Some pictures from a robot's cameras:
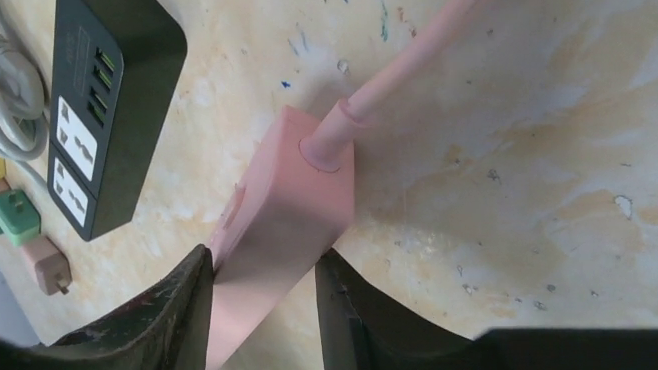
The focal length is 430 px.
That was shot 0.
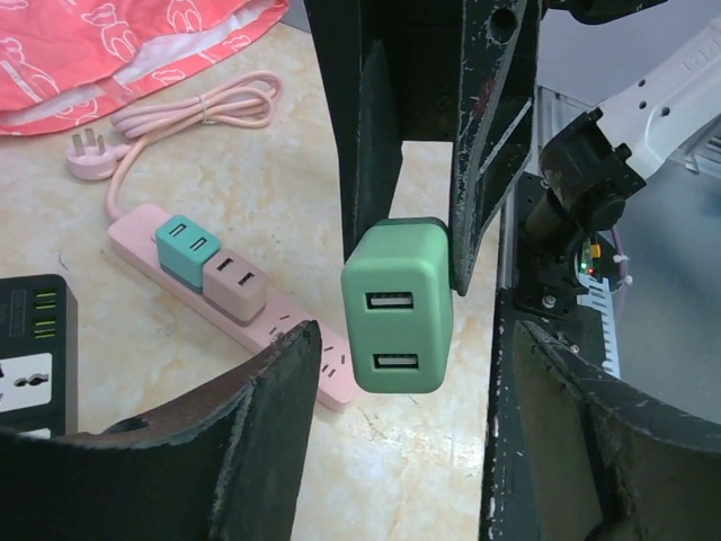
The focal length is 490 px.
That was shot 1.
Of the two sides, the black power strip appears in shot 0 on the left.
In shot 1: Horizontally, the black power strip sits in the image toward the left.
